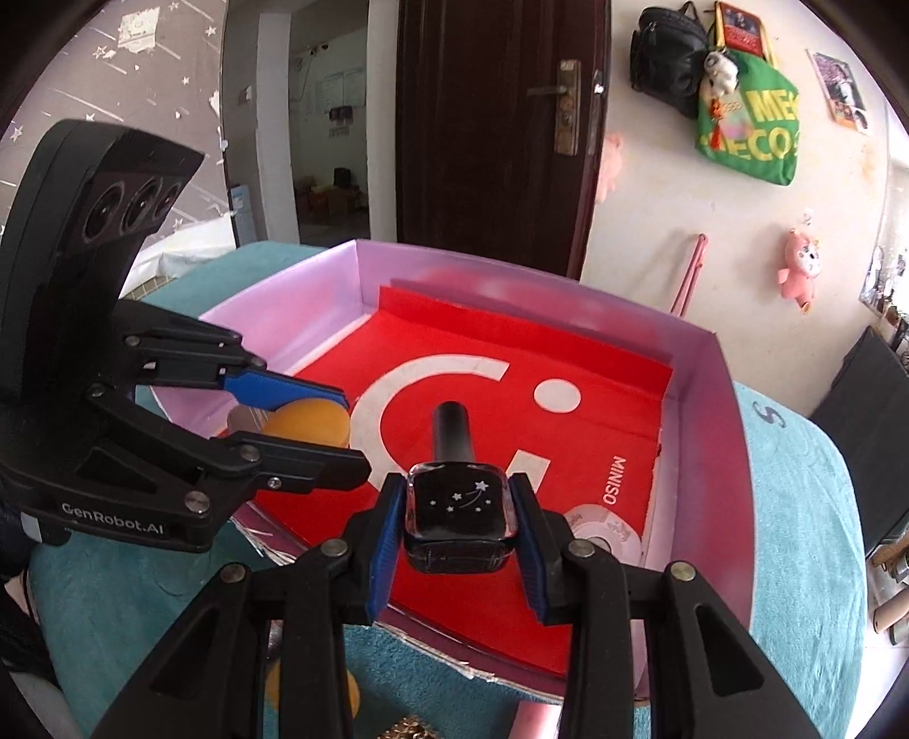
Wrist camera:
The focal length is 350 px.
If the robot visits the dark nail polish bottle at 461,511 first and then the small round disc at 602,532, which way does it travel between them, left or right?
right
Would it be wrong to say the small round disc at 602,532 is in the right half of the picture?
no
